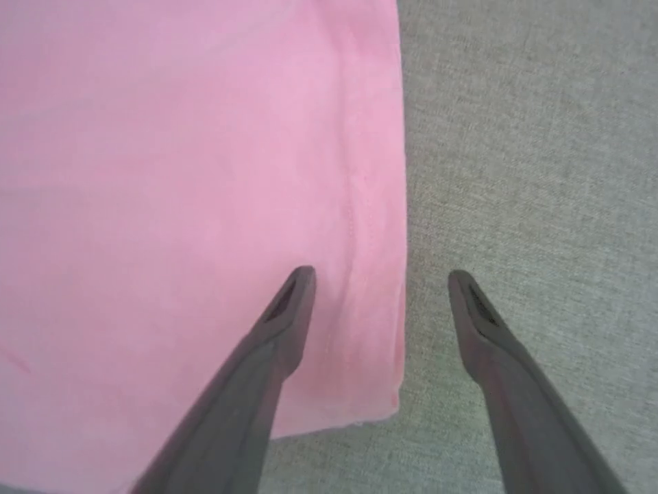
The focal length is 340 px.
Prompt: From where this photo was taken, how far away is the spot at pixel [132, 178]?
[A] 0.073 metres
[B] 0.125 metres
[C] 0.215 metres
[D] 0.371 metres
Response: [B] 0.125 metres

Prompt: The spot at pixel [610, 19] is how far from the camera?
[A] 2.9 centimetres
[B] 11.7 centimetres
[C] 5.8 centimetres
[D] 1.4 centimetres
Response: [B] 11.7 centimetres

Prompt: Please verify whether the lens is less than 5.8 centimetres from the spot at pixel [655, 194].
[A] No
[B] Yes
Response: [A] No

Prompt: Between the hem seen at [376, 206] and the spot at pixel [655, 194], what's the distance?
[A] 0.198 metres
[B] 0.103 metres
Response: [B] 0.103 metres

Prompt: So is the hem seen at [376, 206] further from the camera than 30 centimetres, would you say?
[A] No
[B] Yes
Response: [A] No

